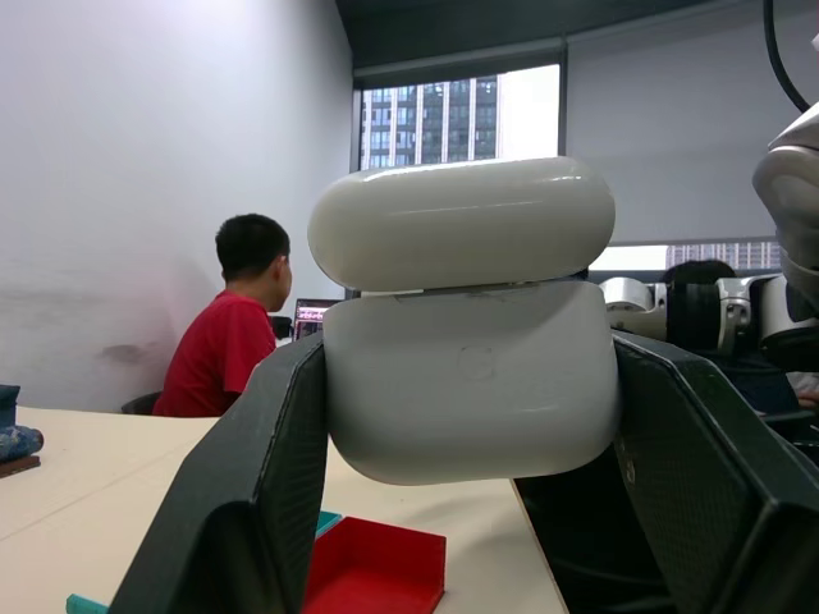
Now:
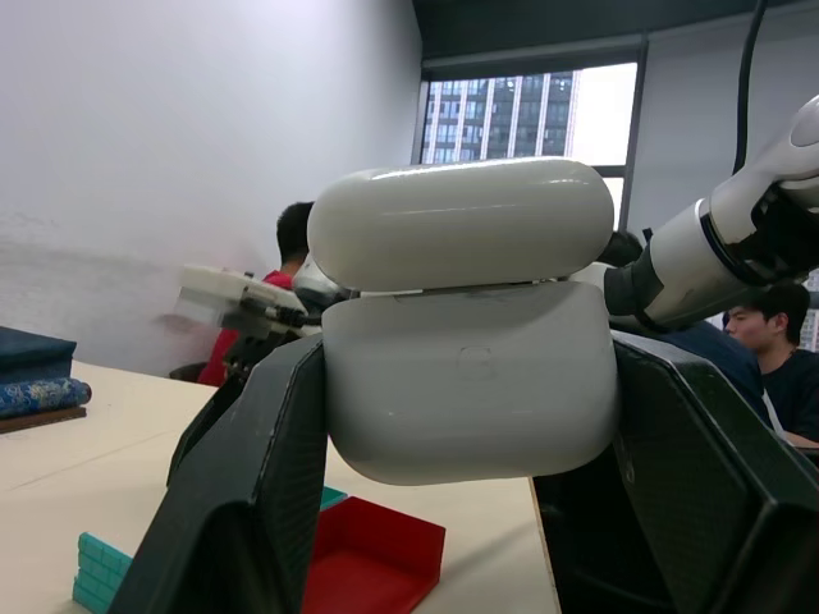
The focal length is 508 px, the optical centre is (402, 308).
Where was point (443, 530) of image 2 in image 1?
[444, 539]
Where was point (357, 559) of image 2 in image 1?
[360, 580]
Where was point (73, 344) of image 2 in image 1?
[16, 389]
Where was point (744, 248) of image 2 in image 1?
moved
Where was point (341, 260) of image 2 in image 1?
moved
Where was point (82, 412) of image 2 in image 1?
[35, 461]
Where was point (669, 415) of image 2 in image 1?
on the gripper
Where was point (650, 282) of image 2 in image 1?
moved
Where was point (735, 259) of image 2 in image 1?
moved
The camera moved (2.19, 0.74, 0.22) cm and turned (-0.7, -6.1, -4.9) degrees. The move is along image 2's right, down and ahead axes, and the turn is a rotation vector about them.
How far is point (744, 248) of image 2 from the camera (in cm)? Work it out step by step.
In image 1: it moved, so can't triangulate
Estimated depth: about 27.8 cm
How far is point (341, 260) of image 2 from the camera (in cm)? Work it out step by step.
In image 1: it moved, so can't triangulate
Estimated depth: about 8.5 cm
